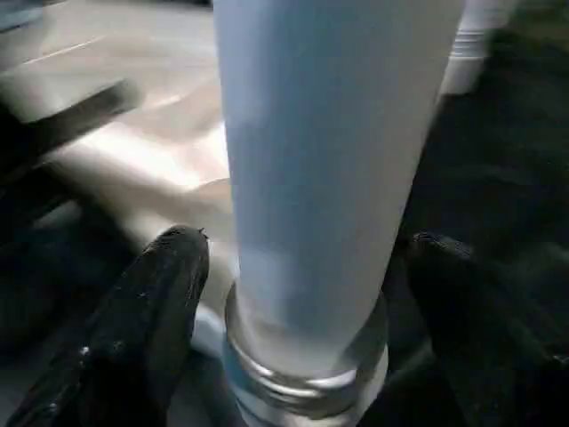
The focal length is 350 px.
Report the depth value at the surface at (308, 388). 83 mm
